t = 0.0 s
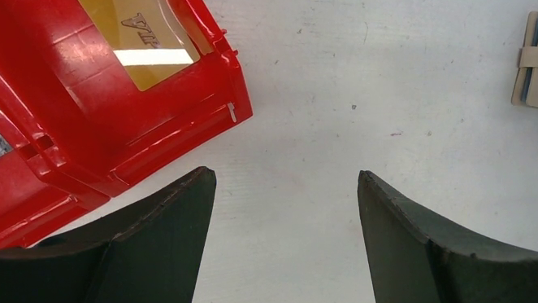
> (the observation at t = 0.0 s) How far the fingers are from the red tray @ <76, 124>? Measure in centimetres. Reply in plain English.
The separation between the fingertips and the red tray @ <76, 124> measures 17.5 centimetres.
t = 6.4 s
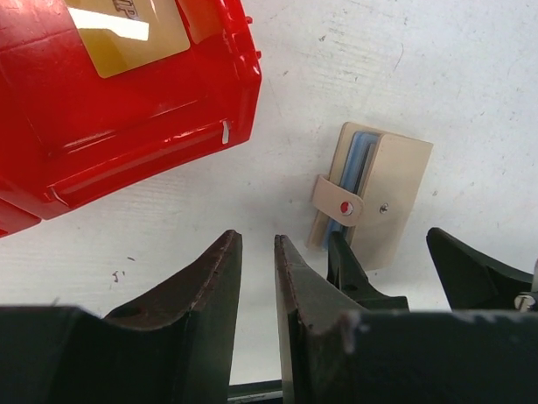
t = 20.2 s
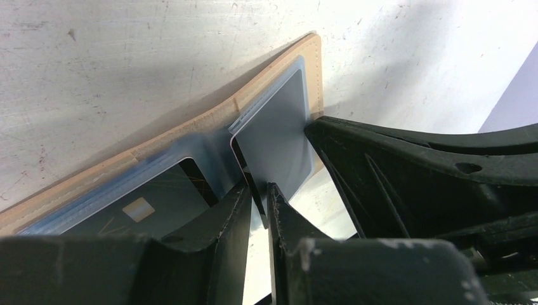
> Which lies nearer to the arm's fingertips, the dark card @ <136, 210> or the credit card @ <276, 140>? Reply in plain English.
Of the dark card @ <136, 210> and the credit card @ <276, 140>, the fingers are closer to the credit card.
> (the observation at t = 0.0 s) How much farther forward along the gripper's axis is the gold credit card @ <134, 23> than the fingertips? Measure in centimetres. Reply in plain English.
Only counting the approach direction, the gold credit card @ <134, 23> is forward of the fingertip plane by 15.0 centimetres.
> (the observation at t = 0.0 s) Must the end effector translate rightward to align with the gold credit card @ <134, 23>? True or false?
False
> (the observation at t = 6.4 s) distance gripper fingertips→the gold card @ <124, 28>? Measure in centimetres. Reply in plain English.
Distance from the fingertips to the gold card @ <124, 28>: 14.3 centimetres.
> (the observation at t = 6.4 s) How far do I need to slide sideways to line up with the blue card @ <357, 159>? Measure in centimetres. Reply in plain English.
To line the gripper up with the blue card @ <357, 159>, it needs to move 6.9 centimetres to the right.
